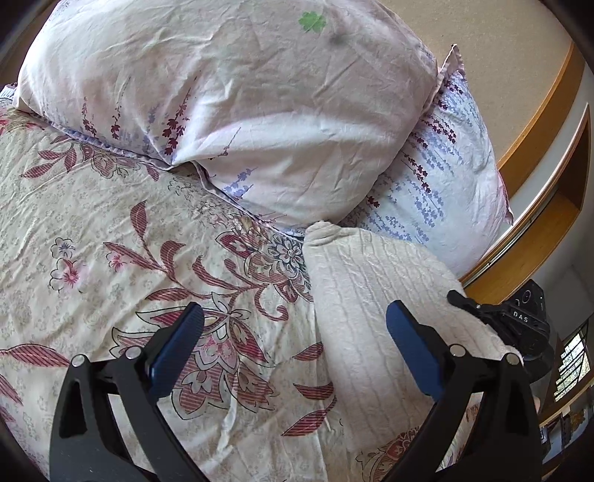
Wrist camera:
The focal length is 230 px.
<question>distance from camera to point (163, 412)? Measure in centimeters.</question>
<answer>7.6 centimeters.</answer>
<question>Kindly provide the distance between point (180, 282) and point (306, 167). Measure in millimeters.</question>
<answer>146 millimeters.</answer>
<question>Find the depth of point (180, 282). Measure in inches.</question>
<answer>5.6 inches.</answer>
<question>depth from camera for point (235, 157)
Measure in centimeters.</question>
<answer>18.4 centimeters.</answer>
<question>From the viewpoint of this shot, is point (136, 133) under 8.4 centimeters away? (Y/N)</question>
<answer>N.</answer>
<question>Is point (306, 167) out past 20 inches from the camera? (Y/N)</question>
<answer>N.</answer>
